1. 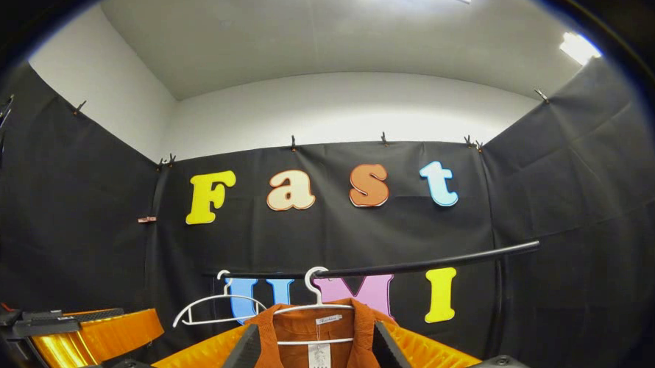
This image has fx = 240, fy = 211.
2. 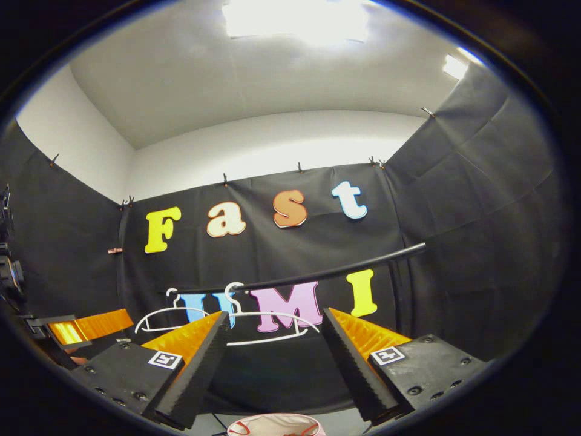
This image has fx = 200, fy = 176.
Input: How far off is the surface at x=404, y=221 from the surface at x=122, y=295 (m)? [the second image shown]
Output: approximately 1.87 m
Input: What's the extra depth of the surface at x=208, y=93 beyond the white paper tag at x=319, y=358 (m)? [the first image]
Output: approximately 1.75 m
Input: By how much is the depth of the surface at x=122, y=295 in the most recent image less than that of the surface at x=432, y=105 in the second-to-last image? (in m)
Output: 1.20 m
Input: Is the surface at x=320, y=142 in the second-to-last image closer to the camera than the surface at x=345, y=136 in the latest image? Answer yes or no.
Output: yes
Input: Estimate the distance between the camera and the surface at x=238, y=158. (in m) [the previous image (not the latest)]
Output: approximately 1.24 m
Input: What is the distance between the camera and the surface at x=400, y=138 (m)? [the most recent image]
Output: approximately 2.02 m
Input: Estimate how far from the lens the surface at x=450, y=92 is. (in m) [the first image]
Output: approximately 2.09 m
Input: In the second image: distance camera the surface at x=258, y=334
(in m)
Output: approximately 0.83 m
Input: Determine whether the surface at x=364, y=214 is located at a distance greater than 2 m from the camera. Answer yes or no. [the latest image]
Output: no
